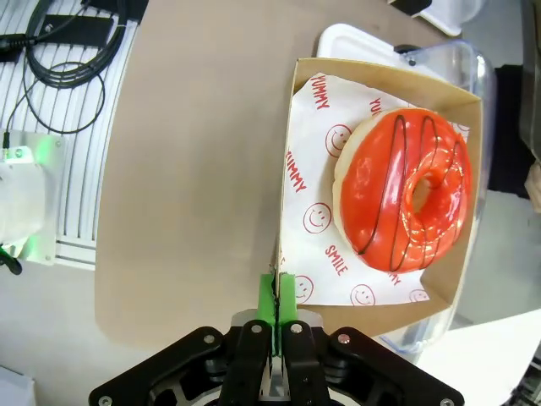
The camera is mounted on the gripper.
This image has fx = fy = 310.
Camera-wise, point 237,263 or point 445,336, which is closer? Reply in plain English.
Point 237,263 is nearer the lens.
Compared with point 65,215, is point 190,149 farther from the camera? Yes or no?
No.
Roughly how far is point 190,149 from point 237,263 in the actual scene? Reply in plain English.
About 175 mm apart.
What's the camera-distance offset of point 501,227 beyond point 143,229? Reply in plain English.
My estimate is 1605 mm.
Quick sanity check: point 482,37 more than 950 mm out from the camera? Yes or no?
Yes.
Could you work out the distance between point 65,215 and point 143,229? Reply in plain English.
roughly 224 mm
